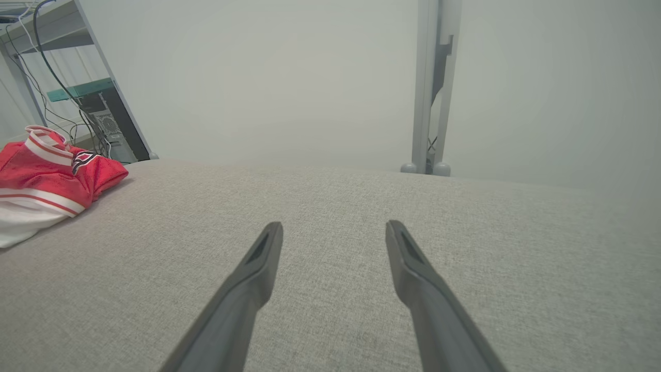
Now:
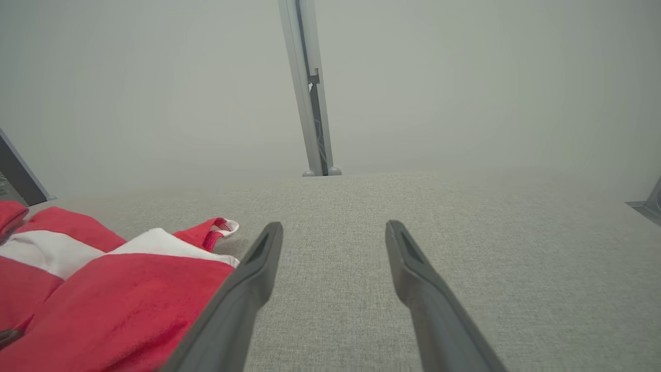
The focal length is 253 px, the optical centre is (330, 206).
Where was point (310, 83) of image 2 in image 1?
[437, 54]
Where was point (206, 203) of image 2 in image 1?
[308, 194]
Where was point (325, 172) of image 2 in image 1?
[429, 168]
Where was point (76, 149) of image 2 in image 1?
[179, 111]
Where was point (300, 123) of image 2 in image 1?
[413, 104]
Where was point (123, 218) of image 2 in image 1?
[215, 196]
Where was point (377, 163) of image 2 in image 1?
[503, 165]
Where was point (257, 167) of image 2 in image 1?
[350, 151]
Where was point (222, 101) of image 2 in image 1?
[327, 71]
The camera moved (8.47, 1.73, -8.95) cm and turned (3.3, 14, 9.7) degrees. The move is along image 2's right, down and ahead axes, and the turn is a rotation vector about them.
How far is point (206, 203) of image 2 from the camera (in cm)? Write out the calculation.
In image 1: (308, 194)
Lens distortion: small
With the camera's turn undone = (308, 194) rotated by (-3.3, -14, -9.7) degrees = (243, 218)
Parallax in x = 243 - 206 = 37 px
Pixels from centre = 243 - 330 = -87 px
Depth = (focal length * move right - pixels from centre * move ahead) / parallax = (253 * 8.47 - (-87) * (-8.95)) / 37 = (2142.91 - 778.65) / 37 = 1364.26 / 37 = 36.9 cm
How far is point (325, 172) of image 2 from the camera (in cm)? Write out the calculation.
In image 1: (429, 168)
Lens distortion: small
With the camera's turn undone = (429, 168) rotated by (-3.3, -14, -9.7) degrees = (357, 175)
Parallax in x = 357 - 325 = 32 px
Pixels from centre = 357 - 330 = 27 px
Depth = (focal length * move right - pixels from centre * move ahead) / parallax = (253 * 8.47 - 27 * (-8.95)) / 32 = (2142.91 - (-241.65)) / 32 = 2384.56 / 32 = 74.5 cm
